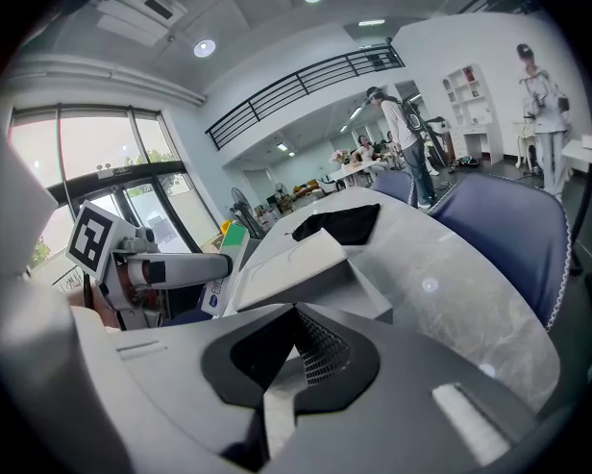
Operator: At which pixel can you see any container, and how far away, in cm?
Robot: (306, 266), 27 cm
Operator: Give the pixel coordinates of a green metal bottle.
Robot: not in this picture
